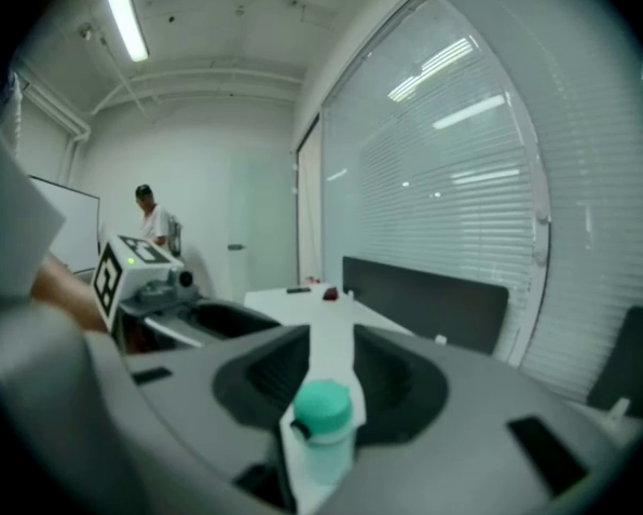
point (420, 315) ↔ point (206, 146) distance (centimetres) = 297
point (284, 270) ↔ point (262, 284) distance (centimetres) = 36
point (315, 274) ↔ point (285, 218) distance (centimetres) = 92
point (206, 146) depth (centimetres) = 176
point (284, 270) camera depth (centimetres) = 227
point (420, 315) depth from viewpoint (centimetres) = 51
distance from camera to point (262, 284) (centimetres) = 221
